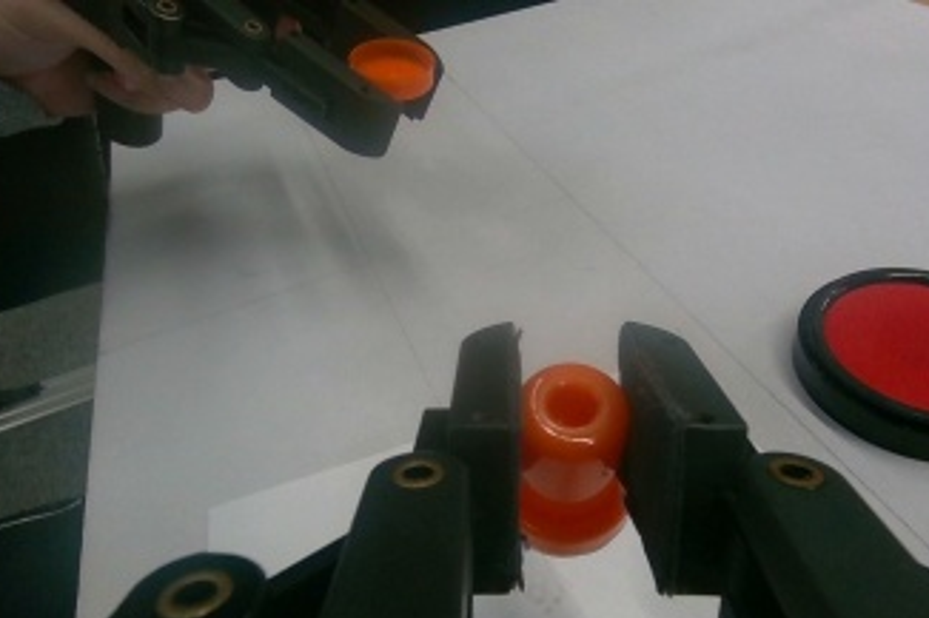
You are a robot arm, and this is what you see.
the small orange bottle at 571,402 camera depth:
8 centimetres.
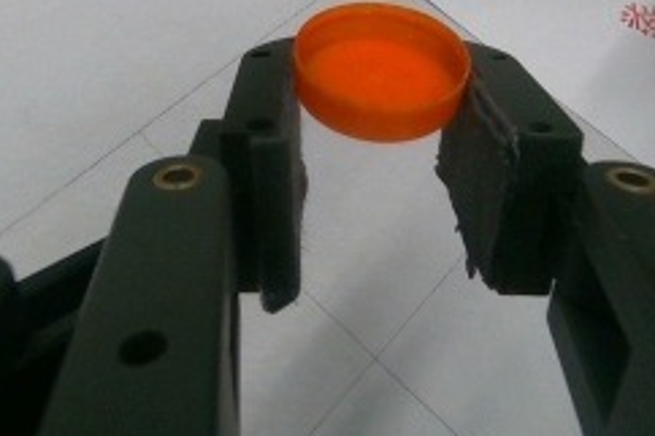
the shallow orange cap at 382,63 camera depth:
9 centimetres.
